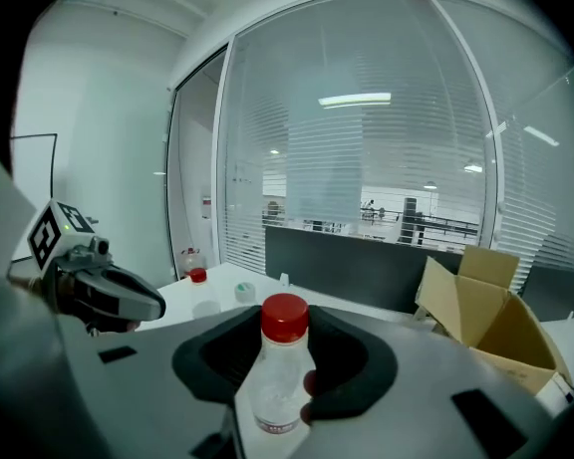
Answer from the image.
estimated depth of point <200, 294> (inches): 10.0
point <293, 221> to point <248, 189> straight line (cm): 29.4
